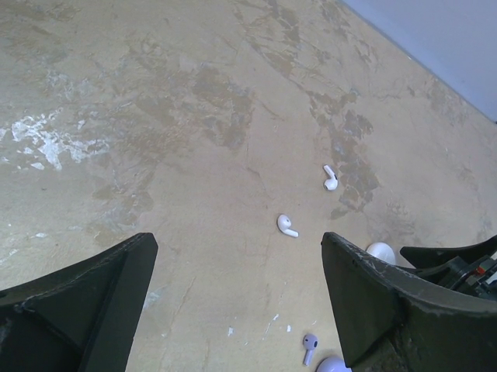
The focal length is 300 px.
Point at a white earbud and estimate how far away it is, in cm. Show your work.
Pixel: (283, 221)
Edges: (279, 216), (292, 237)
Span in pixels = sqrt((292 - 279)^2 + (237 - 216)^2) = 25 px
Real span ≈ 2.9 cm
Depth = focal length * real span / span in pixels = 300 * 2.9 / 25 = 34.8 cm
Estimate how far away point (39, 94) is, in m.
0.237
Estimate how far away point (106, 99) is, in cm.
26.3
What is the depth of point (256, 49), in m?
0.361
